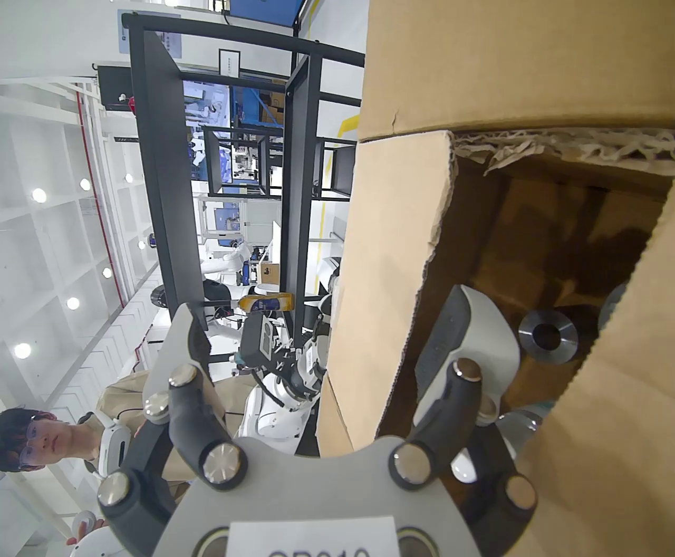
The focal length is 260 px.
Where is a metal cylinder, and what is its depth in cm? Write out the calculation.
Position in the image: (548, 335)
Edge pixels: (556, 307), (562, 363)
Span in pixels = √((562 - 556)² + (363 - 307)²) = 56 px
Physical span ≈ 3.4 cm
Depth = focal length × physical span / span in pixels = 260 × 3.4 / 56 = 15.8 cm
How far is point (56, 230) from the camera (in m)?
3.334
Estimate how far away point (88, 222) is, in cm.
389.7
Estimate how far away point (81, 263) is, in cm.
380.9
